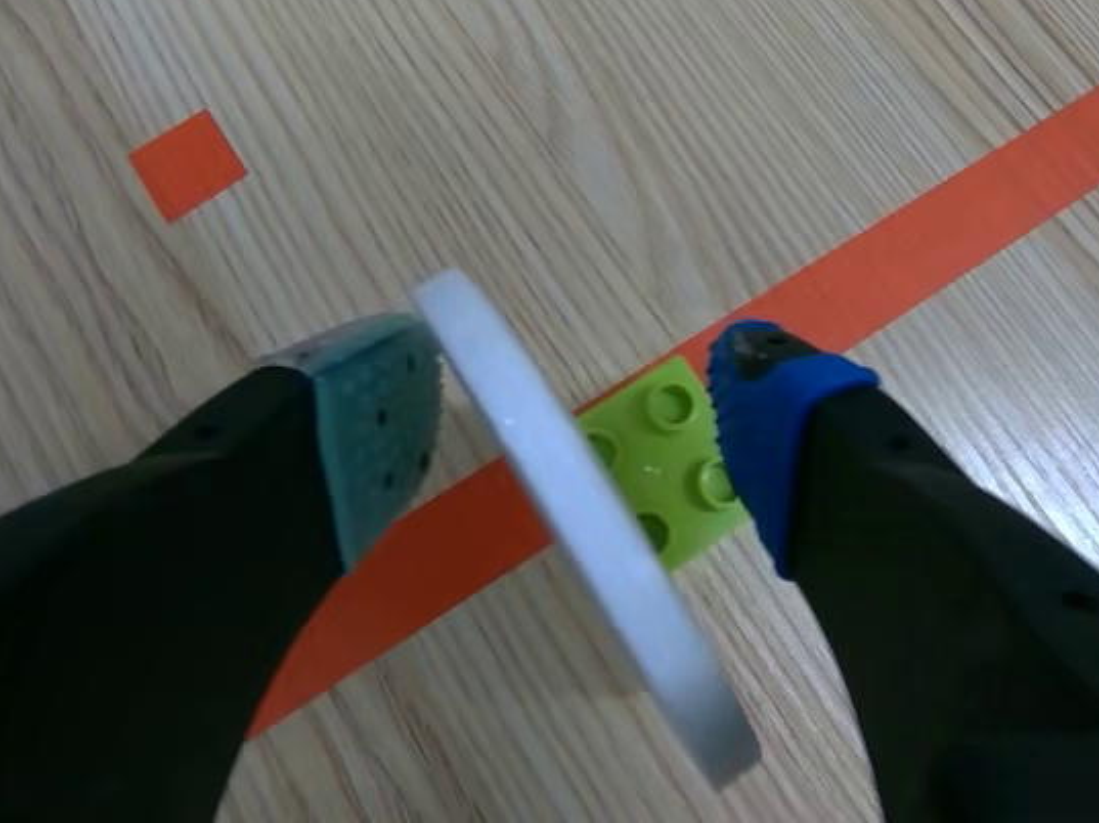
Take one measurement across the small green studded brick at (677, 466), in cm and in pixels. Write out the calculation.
Physical span ≈ 3.4 cm
Endpoints: (629, 385), (719, 536)
Apparent span = √((719 - 629)² + (536 - 385)²) = 176 px
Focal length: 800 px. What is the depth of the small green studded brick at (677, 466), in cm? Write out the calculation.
Depth = focal length · physical span / apparent span = 800 · 3.4 / 176 = 15.5 cm
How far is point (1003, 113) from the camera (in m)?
0.188
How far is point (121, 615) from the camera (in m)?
0.075
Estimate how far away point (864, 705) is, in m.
0.103
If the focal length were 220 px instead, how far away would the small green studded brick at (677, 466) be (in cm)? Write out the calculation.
Depth = focal length · physical span / apparent span = 220 · 3.4 / 176 = 4.2 cm
